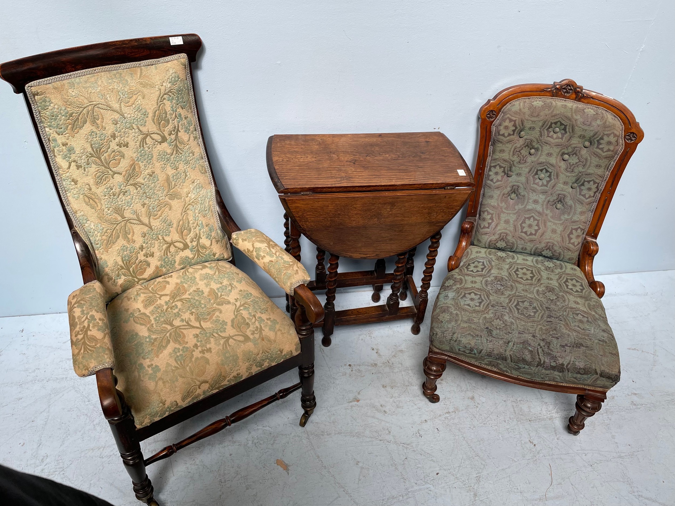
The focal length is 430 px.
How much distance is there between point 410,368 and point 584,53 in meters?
1.54

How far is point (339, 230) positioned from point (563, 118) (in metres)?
1.01

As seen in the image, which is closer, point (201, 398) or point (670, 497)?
point (201, 398)

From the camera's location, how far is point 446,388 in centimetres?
189

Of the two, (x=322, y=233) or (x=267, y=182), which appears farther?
(x=267, y=182)

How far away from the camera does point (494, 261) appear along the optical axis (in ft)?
6.05

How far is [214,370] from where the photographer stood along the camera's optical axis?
130cm

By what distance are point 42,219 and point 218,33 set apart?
3.67 ft

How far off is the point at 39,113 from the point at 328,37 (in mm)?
1008

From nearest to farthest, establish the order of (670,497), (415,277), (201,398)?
(201,398) < (670,497) < (415,277)

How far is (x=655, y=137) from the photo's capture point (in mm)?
2061

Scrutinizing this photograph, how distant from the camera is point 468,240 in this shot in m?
1.96

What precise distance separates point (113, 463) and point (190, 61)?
1500mm

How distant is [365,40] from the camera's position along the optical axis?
165 cm

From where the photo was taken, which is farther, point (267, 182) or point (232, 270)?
point (267, 182)

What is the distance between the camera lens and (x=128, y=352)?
1.29 m

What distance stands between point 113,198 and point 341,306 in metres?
1.23

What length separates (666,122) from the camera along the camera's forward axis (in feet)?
6.62

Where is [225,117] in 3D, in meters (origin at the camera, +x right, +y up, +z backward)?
(-0.45, 0.54, -1.70)

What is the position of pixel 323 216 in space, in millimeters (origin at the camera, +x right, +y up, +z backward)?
(-49, 131, -1538)

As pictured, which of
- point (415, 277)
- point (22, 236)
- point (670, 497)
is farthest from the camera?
point (415, 277)

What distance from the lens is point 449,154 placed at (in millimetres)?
1702

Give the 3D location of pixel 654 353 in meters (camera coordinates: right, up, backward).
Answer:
(1.57, -0.50, -2.10)
